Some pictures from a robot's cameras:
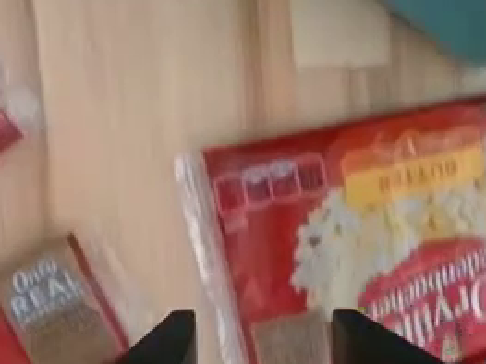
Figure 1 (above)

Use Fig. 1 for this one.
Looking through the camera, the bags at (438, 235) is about 24.3 centimeters away.
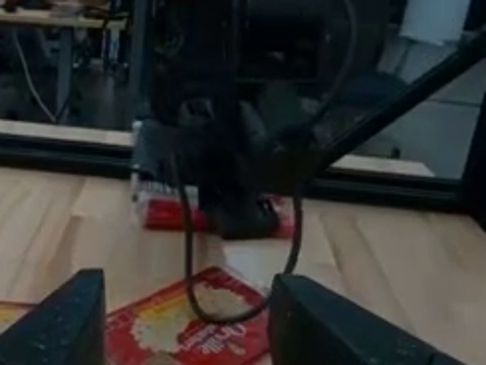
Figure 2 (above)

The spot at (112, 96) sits 332.7 centimeters from the camera.
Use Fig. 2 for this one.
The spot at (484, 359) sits 54.5 centimeters from the camera.
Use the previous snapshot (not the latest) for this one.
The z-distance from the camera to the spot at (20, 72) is 19.7 centimeters.
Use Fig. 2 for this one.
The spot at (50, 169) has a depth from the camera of 78.3 centimeters.
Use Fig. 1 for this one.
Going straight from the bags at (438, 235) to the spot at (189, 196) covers 10.3 centimeters.
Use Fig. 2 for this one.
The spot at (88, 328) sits 8.2 centimeters from the camera.
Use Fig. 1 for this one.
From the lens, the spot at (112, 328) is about 20.6 centimeters away.
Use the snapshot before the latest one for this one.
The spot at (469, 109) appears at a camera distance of 24.6 centimeters.
